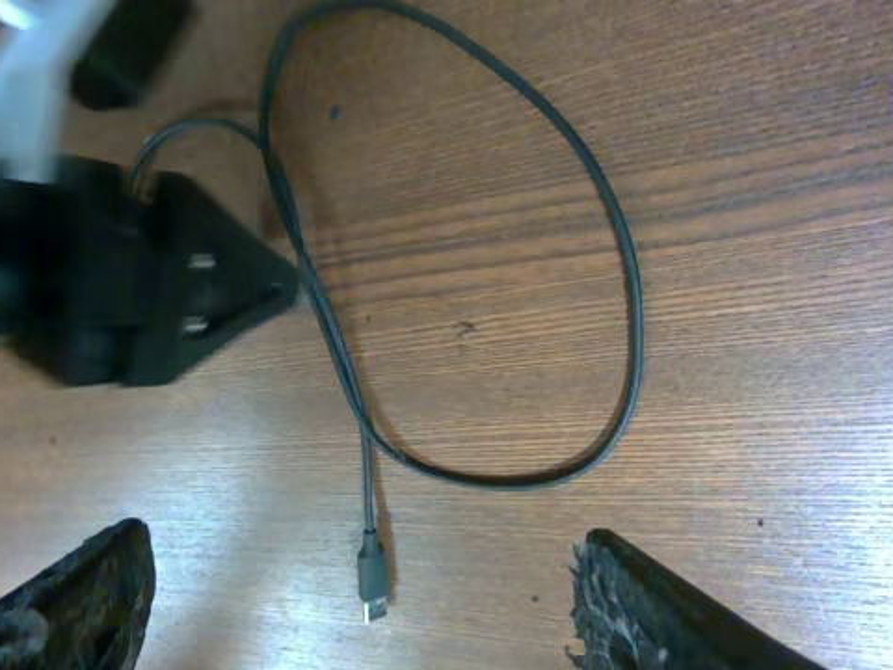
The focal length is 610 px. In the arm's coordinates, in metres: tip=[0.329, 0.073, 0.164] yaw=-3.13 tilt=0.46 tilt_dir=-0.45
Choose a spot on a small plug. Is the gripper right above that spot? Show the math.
Small plug: pixel (373, 564)
Going straight down, the gripper lands at: (542, 334)
Offset right in the picture ≈ -0.074 m
Offset up in the picture ≈ -0.127 m
Picture right, in the arm's axes = (cos(yaw), sin(yaw)) = (cos(-3.13), sin(-3.13)) = (-1.000, -0.012)
Picture up, in the arm's axes = (-sin(yaw), cos(yaw)) = (0.012, -1.000)
Move = offset right × picture right + offset up × picture up = -0.074 × (-1.000, -0.012) + (-0.127) × (0.012, -1.000) = (0.072, 0.128) m
Goal = tip + move = (0.329, 0.073) + (0.072, 0.128) = (0.401, 0.201) m
Length of the move = √(0.072² + 0.128²) = 0.147 m
Lined up (within 0.02 m)? 0.147 ≥ 0.02, so no
